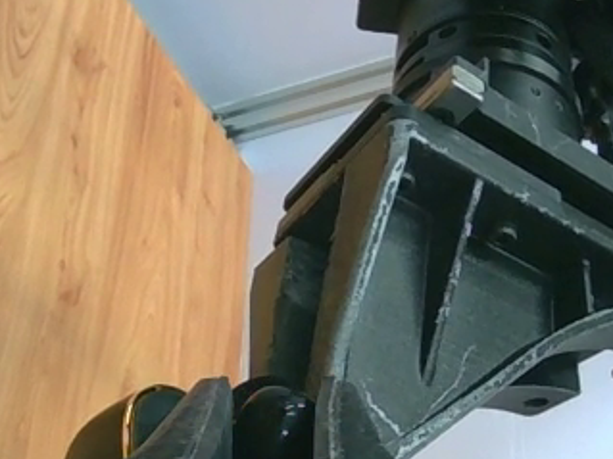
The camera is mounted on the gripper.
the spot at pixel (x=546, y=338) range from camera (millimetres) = 186
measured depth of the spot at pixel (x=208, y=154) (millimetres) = 789
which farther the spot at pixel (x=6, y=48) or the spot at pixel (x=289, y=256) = spot at pixel (x=6, y=48)
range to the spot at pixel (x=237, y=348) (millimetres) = 754
